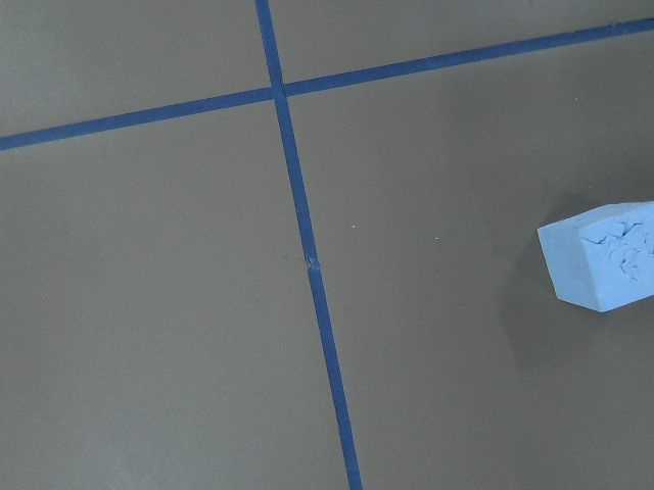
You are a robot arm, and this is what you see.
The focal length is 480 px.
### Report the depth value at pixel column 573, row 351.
38.4 cm

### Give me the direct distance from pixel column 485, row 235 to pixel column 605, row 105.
14.1 cm

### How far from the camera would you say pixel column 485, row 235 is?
37.8 cm

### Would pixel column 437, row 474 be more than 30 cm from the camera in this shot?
yes

